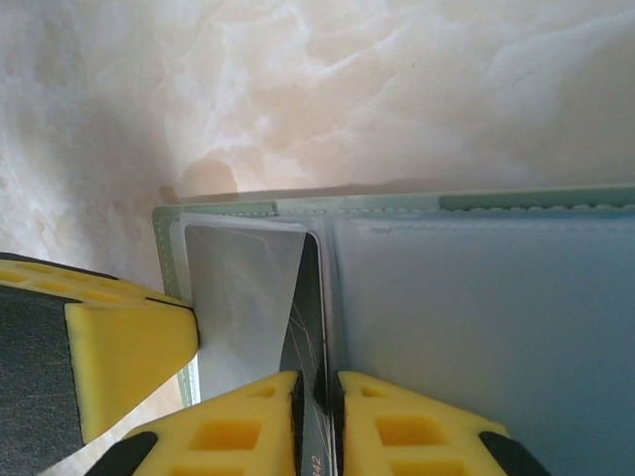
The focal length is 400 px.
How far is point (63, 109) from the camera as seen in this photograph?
0.17 m

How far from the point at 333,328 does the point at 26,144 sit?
0.664 ft

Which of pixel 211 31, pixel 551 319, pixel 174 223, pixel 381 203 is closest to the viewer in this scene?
pixel 551 319

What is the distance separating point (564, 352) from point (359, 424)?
0.04 metres

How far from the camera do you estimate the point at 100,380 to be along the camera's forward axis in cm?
9.7

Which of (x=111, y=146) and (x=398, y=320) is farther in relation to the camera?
(x=111, y=146)

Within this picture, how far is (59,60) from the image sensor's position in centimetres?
16.2

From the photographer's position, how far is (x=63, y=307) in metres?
0.09

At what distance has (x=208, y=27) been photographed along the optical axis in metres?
0.10

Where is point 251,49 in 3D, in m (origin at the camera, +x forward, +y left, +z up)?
(0.098, 0.016, 0.047)

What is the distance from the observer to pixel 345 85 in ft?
0.28

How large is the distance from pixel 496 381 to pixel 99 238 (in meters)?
0.17

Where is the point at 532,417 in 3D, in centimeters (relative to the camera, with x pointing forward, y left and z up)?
(7.0, -3.8, -3.2)

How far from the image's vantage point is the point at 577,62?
0.194 ft

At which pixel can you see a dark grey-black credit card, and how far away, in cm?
(315,317), 9.7 cm

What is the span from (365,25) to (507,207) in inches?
1.76

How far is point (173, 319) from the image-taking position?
122 millimetres

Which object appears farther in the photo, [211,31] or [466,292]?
[211,31]
